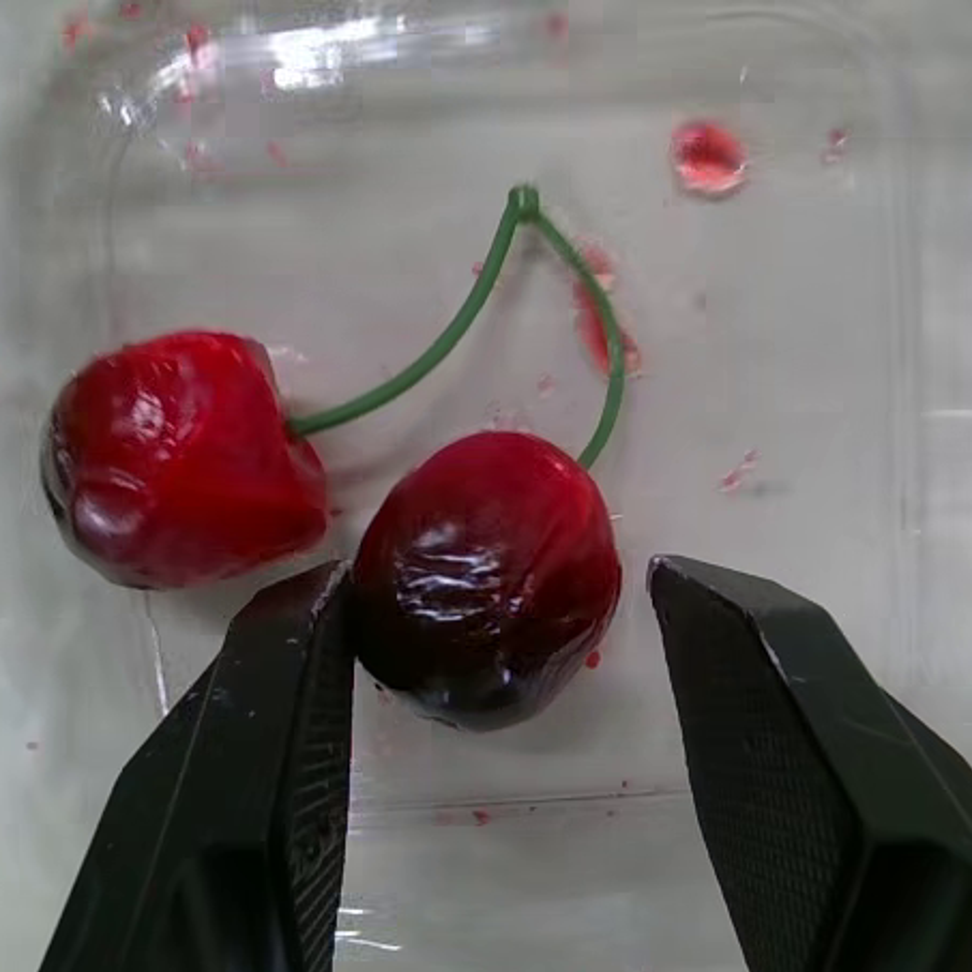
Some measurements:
Teleop here, how wide is the red cherry seen at (x=181, y=483) so I can set the jaws (inches)? Reply in plain English. Side to side, the width of the red cherry seen at (x=181, y=483) is about 1.1 inches.
Camera-to-red cherry seen at (x=181, y=483) range (inches)? Reply in plain English. In camera coordinates, the red cherry seen at (x=181, y=483) has a depth of 3.6 inches.
